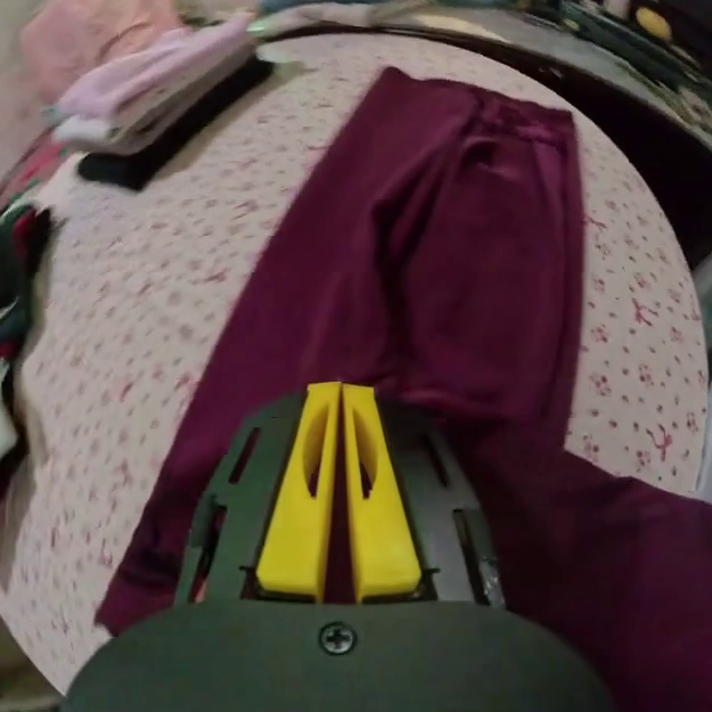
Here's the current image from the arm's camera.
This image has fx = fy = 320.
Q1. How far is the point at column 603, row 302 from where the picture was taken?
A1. 265 mm

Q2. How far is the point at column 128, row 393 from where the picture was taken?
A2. 298 mm

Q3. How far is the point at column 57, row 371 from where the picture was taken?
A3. 329 mm

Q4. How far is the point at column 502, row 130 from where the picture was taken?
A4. 326 mm

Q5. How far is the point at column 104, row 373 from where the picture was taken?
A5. 313 mm

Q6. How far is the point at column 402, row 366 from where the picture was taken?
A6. 256 mm

